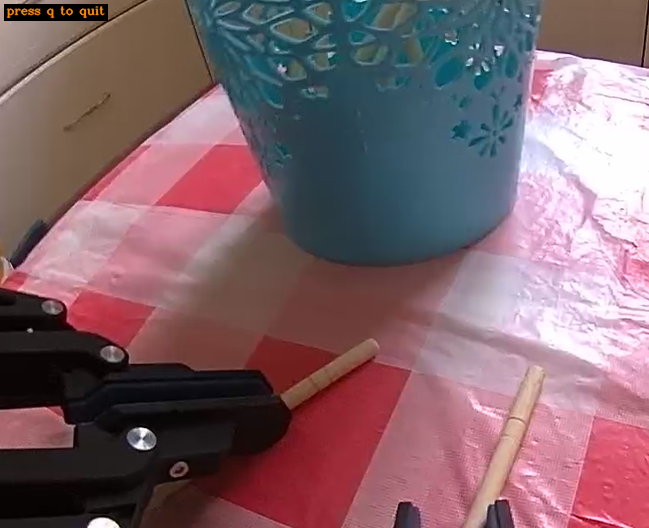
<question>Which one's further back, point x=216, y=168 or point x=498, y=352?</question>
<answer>point x=216, y=168</answer>
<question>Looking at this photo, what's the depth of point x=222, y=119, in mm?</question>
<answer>328 millimetres</answer>
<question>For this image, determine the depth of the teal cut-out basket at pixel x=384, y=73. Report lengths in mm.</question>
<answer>137 millimetres</answer>
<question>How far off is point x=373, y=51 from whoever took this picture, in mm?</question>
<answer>132 millimetres</answer>
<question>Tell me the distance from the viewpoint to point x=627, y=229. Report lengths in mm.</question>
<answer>177 millimetres</answer>
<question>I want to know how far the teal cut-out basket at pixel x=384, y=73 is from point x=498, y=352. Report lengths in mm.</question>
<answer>88 millimetres</answer>
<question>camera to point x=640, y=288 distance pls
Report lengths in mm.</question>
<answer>155 millimetres</answer>
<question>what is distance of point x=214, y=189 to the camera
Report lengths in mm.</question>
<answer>265 millimetres</answer>
